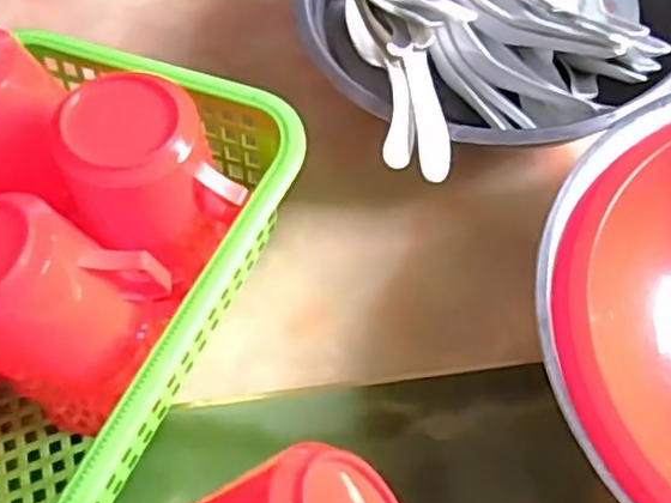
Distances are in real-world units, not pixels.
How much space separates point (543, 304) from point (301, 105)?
0.777 feet

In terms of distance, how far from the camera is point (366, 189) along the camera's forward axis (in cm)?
47.2

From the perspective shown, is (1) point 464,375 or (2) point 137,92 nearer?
(2) point 137,92

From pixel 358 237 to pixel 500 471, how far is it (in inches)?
6.26

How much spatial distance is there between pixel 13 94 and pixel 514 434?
11.77 inches

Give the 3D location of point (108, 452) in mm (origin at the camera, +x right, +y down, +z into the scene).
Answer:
(-90, 82, 327)

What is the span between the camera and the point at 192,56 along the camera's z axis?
54.5cm

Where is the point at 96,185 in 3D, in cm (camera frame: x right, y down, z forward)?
(-10.6, -3.1, 36.2)

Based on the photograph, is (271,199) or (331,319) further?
(331,319)

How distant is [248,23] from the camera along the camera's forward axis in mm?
565

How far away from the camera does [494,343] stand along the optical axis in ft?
1.323

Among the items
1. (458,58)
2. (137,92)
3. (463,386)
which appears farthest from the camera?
(458,58)

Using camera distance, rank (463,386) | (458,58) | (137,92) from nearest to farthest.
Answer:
(137,92), (463,386), (458,58)

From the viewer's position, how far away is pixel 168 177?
36.6 cm

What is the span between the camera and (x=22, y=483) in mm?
406

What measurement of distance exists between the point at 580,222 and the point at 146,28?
369 mm

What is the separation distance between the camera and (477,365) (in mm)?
401

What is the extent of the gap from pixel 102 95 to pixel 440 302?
202 mm

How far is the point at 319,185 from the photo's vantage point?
482 mm

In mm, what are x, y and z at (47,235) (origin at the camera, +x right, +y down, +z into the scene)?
(-116, -7, 330)

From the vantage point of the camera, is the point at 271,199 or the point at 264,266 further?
the point at 264,266

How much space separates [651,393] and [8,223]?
0.299m

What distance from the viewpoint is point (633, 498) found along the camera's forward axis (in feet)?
0.951
